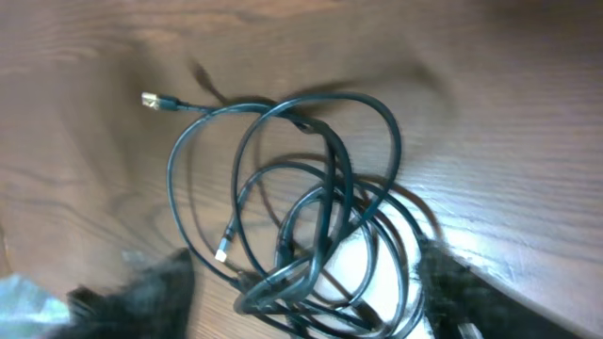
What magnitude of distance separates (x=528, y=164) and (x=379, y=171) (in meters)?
0.092

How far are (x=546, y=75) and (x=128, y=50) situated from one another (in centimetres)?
41.5

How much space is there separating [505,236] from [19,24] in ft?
2.480

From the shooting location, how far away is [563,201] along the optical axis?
0.585ft

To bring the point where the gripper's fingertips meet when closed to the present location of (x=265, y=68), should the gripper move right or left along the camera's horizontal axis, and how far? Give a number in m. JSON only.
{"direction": "left", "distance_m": 0.030}

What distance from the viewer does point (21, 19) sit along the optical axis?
1.693 ft

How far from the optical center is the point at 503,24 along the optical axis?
18.1cm

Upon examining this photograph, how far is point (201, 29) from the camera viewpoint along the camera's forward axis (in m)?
0.306

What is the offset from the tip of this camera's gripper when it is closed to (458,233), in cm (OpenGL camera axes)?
(11.1, -1.0, -11.6)

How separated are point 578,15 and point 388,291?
0.213 meters

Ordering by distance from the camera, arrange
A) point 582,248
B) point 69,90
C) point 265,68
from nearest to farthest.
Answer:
point 582,248
point 265,68
point 69,90

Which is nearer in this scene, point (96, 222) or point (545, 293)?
point (545, 293)

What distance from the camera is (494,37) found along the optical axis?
0.604ft

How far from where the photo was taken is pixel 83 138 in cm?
46.3

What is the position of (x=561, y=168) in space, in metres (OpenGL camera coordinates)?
(0.153, 0.000, -0.177)

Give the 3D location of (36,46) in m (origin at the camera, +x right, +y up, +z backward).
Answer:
(-0.435, 0.202, -0.502)

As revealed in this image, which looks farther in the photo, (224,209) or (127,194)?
(127,194)

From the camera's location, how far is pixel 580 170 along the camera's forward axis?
0.172 metres

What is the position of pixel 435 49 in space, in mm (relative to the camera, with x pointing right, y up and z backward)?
(91, 79, -202)

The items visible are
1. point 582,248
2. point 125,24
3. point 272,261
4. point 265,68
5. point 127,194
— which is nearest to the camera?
point 582,248

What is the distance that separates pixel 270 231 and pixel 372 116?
146mm

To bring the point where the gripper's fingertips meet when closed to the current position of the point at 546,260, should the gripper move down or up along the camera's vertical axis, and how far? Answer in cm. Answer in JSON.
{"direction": "down", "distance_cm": 2.2}

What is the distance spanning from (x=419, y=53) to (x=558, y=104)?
8.5 cm

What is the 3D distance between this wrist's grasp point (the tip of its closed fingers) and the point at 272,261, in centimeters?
21.6

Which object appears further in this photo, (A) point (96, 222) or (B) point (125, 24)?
(A) point (96, 222)

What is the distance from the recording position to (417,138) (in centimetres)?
21.6

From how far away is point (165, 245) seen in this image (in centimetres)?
39.3
